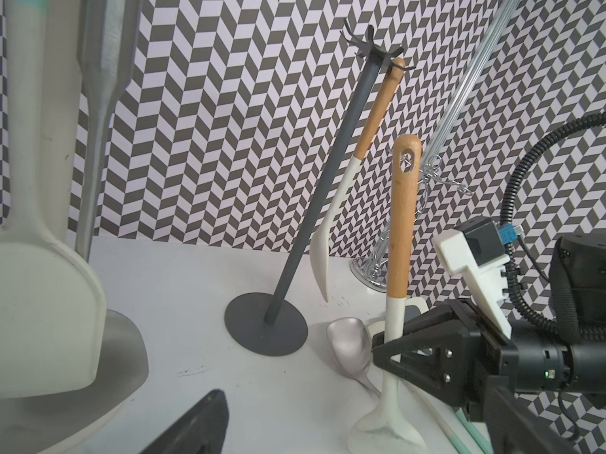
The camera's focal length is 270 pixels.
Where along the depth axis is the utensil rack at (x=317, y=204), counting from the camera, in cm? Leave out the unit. 38.4
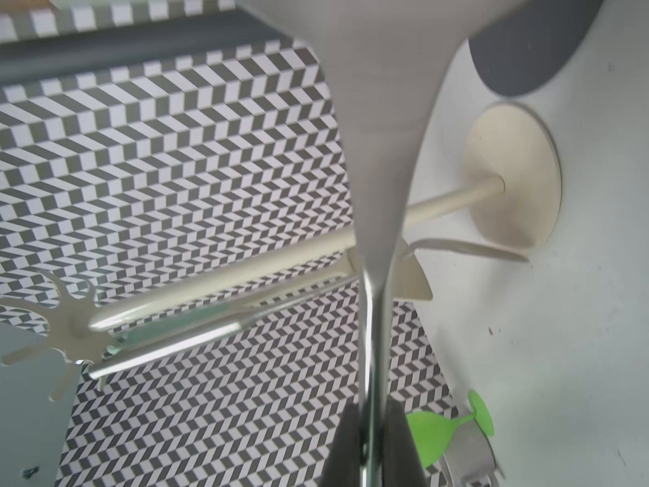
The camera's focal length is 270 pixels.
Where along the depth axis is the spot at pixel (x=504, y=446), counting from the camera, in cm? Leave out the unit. 39.1
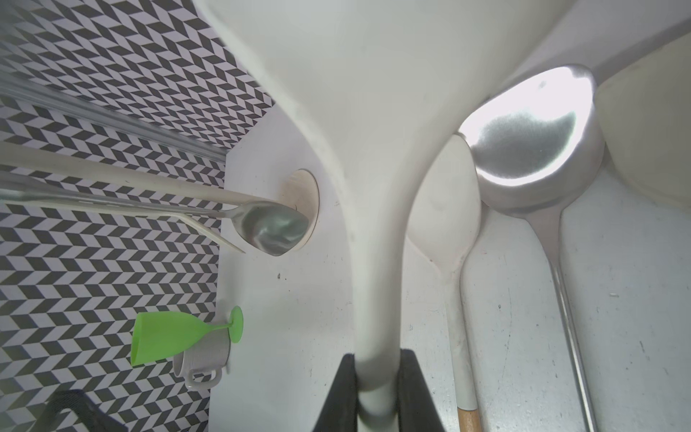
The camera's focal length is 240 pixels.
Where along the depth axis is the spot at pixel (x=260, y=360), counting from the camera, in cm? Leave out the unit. 43.3
